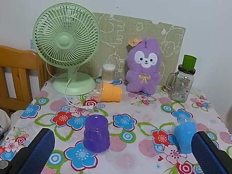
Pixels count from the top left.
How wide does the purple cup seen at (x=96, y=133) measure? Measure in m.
Just about 0.059 metres.
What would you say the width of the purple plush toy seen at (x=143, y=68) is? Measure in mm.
Somewhere near 128 millimetres.
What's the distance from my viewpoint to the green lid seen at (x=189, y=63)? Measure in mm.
It's about 577 millimetres away.
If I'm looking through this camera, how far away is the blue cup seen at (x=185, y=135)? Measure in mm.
It's roughly 392 millimetres from the lens.
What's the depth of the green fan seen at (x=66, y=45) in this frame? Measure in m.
0.458 metres, roughly.
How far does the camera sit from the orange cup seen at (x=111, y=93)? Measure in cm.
54.9 centimetres.
